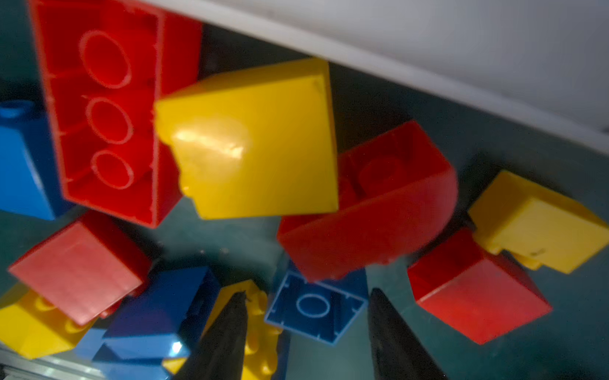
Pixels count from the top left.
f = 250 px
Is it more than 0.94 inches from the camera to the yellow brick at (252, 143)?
Yep
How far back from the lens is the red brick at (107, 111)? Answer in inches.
2.7 inches
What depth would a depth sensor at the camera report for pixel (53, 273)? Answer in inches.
4.1 inches
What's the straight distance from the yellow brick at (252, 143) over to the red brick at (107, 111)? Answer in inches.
1.9 inches
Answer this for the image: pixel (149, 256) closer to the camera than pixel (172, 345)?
Nope
